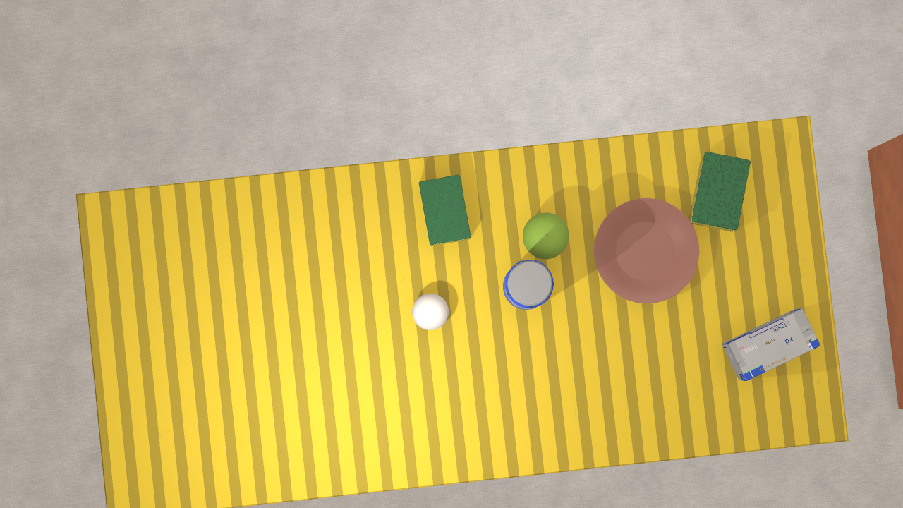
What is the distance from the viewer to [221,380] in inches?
111.32

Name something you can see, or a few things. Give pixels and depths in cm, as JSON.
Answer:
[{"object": "sponge", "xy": [719, 191], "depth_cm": 280.5}, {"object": "plate", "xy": [646, 250], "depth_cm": 283.6}]

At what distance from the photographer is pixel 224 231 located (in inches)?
111.80

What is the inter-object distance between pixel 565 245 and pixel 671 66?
3.456 feet

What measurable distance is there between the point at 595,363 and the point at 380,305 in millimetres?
344

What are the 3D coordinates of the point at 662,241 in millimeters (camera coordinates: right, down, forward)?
(328, -19, 2837)

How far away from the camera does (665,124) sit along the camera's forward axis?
373.4 centimetres

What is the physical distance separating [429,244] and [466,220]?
6.8 cm

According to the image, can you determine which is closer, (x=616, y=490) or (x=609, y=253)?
(x=609, y=253)

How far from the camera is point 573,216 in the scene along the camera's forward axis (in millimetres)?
2843

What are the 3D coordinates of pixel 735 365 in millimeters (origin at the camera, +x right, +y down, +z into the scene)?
(435, 171, 2797)

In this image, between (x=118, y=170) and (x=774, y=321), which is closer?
(x=774, y=321)

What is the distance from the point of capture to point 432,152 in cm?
372.9

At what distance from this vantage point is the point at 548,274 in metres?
2.694

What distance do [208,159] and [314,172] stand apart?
0.929 m

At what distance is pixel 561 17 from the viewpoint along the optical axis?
12.287ft

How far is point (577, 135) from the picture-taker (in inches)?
146.93
